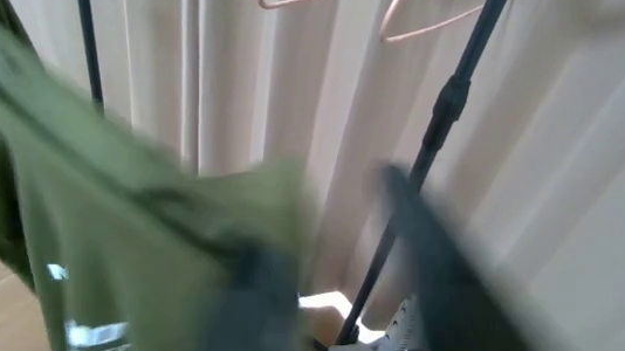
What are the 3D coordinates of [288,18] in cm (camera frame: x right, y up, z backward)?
(-4.1, 26.6, -65.4)

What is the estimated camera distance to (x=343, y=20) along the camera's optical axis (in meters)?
0.665

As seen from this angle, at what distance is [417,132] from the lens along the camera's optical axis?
2.337 feet

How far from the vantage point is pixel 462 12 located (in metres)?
0.580

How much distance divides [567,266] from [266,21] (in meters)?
0.742

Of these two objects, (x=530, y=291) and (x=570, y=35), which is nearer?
(x=570, y=35)

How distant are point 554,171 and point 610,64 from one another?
183mm

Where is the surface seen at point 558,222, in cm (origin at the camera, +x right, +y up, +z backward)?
(45.0, -8.7, -69.3)

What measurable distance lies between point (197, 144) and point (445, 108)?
26.92 inches

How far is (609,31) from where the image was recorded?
524 millimetres

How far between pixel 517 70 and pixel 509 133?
0.348ft

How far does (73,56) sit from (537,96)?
1024 millimetres

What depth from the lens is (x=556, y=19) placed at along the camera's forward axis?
21.12 inches

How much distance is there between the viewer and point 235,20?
0.741m

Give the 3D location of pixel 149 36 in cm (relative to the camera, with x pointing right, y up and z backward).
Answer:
(-34.8, 29.5, -81.9)

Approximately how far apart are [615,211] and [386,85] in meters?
0.445

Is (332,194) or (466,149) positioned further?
(332,194)

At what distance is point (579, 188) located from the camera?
0.648 meters

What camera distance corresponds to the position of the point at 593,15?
0.521 metres

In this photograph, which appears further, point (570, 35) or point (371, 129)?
point (371, 129)

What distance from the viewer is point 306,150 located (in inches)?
33.18
